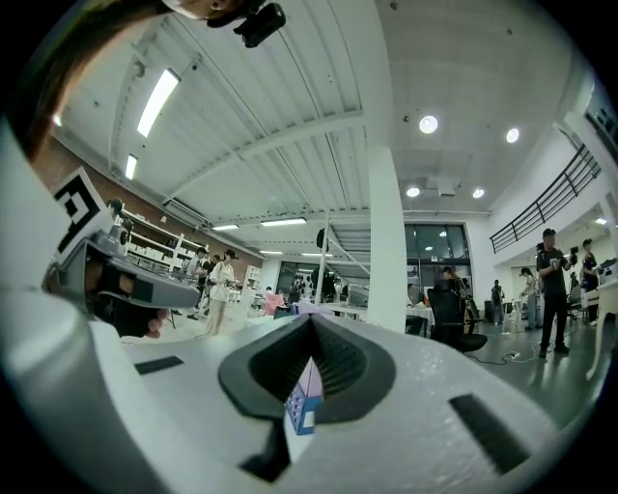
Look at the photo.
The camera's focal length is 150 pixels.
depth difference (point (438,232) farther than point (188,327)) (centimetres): 326
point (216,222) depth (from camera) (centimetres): 470
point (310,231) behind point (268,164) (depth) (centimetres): 227
